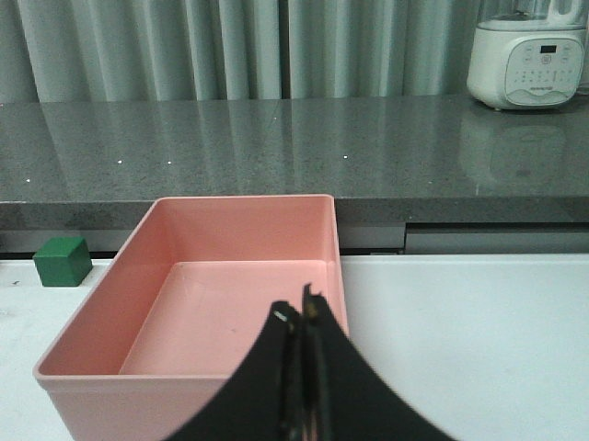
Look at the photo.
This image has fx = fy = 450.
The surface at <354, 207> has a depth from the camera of 62.5 cm.
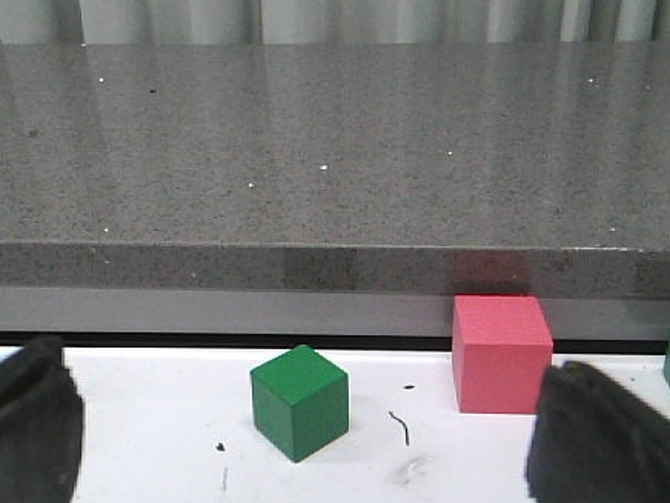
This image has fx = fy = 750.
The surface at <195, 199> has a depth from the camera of 64.2 cm.
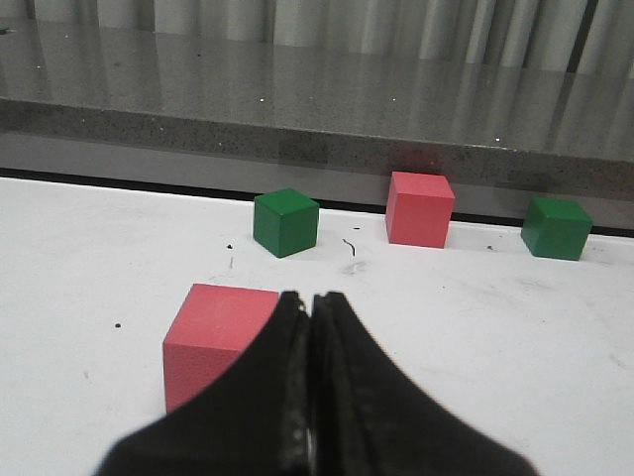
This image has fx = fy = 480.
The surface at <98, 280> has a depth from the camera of 42.6 cm.
